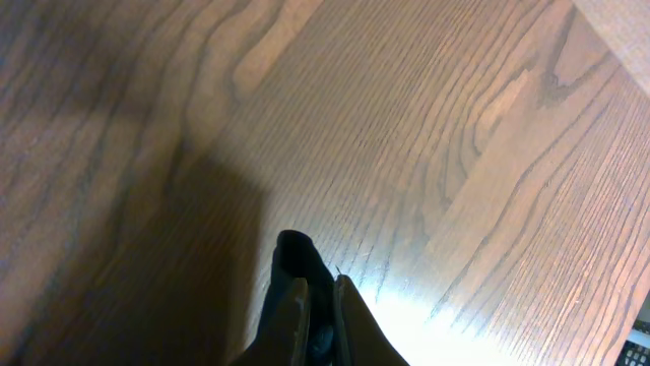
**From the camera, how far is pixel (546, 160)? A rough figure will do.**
Roughly 0.30 metres from the viewpoint.

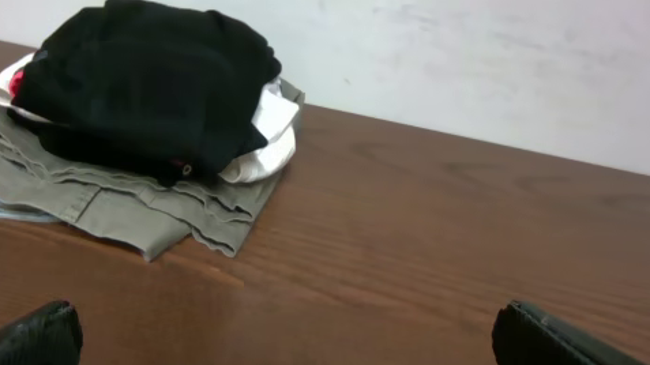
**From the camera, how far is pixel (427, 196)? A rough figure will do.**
Roughly 0.47 metres from the viewpoint.

